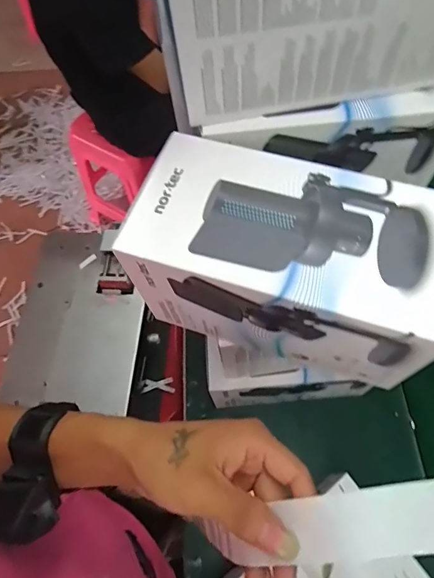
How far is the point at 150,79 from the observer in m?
0.978

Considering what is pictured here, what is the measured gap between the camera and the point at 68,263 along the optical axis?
79.1 cm

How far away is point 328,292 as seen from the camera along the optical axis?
26.7 centimetres

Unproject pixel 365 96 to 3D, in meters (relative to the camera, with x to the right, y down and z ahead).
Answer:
(0.127, -0.166, 0.327)

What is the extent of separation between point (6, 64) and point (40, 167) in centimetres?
96.9

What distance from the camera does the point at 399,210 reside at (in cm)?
28.4

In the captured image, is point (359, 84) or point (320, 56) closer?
point (320, 56)

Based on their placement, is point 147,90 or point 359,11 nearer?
point 359,11

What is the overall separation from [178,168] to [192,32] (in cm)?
9.6

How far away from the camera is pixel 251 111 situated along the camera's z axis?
1.060ft

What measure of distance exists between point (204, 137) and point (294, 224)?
110 mm

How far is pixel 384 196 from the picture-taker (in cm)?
28.9

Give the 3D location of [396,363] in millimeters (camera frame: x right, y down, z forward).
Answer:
(136, 53, 311)

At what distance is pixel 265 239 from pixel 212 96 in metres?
0.121

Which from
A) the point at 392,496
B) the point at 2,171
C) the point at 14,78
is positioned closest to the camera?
the point at 392,496

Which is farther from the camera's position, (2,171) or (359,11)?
(2,171)

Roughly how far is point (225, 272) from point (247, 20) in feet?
0.544

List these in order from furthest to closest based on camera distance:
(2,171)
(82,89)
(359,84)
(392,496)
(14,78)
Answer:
(14,78)
(2,171)
(82,89)
(359,84)
(392,496)

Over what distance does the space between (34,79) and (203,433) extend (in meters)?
2.308

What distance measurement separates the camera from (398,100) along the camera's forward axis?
1.068 feet

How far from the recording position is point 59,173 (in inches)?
72.88

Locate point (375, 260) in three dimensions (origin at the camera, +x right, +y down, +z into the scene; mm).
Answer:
(108, -21, 271)

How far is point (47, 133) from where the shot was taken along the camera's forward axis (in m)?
1.939
